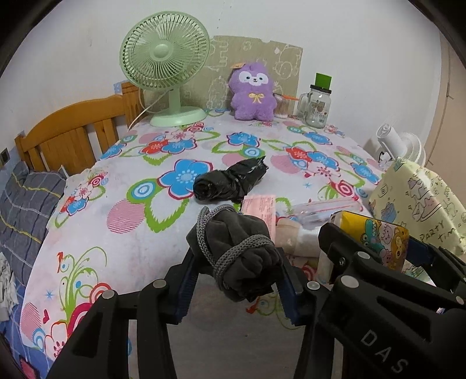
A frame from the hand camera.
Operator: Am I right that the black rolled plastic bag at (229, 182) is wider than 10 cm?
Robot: no
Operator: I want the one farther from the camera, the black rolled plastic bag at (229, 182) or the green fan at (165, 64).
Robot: the green fan
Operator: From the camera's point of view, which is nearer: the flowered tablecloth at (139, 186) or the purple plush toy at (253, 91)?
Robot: the flowered tablecloth
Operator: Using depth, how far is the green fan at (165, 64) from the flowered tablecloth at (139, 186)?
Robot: 11.4 in
